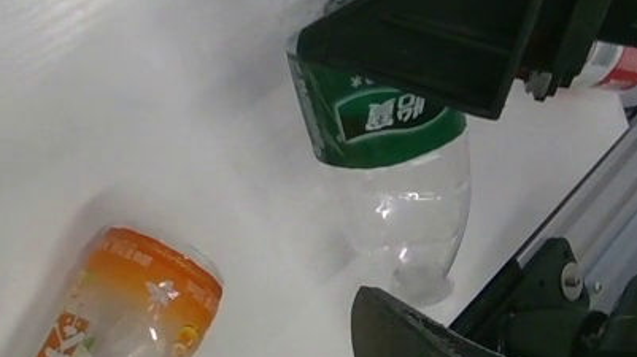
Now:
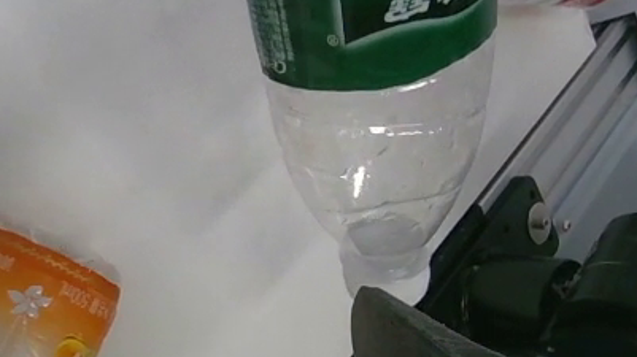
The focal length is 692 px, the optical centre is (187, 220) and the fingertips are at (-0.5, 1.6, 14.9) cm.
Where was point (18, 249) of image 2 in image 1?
[154, 251]
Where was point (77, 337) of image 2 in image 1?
[193, 325]
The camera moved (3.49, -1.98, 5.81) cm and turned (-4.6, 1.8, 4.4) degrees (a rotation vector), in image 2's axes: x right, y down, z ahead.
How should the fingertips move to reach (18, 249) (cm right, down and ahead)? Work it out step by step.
Same point in image 1: (154, 251)
Lens distortion: small
With the camera's turn undone = (154, 251) rotated by (4.6, -1.8, -4.4) degrees = (133, 199)
Disparity in x = 133 − 18 = 115 px
Pixels from centre = 133 − 187 = -54 px
Depth = (focal length × move right − pixels from centre × move ahead) / disparity = (692 × 3.49 − (-54) × 5.81) / 115 = (2415.08 − (-313.74)) / 115 = 2728.82 / 115 = 23.7 cm
Right of the camera = (x − centre x) × depth / focal length = (18 − 187) × 23.7 / 692 = -5.8 cm
Down from the camera = (y − centre y) × depth / focal length = (249 − 220) × 23.7 / 692 = 1.0 cm
From the fingertips = (right, down, depth) − fingertips = (-5.8, 1.0, 23.7) − (-0.5, 1.6, 14.9) = (-5.3, -0.6, 8.8) cm
Would the fingertips close on that exact spot? no
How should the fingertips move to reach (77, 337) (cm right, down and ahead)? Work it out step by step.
Same point in image 1: (193, 325)
Lens distortion: small
With the camera's turn undone = (193, 325) rotated by (4.6, -1.8, -4.4) degrees = (177, 269)
Disparity in x = 177 − 77 = 100 px
Pixels from centre = 177 − 187 = -10 px
Depth = (focal length × move right − pixels from centre × move ahead) / disparity = (692 × 3.49 − (-10) × 5.81) / 100 = (2415.08 − (-58.1)) / 100 = 2473.18 / 100 = 24.7 cm
Right of the camera = (x − centre x) × depth / focal length = (77 − 187) × 24.7 / 692 = -3.9 cm
Down from the camera = (y − centre y) × depth / focal length = (337 − 220) × 24.7 / 692 = 4.2 cm
From the fingertips = (right, down, depth) − fingertips = (-3.9, 4.2, 24.7) − (-0.5, 1.6, 14.9) = (-3.4, 2.6, 9.8) cm
Would the fingertips close on that exact spot? no
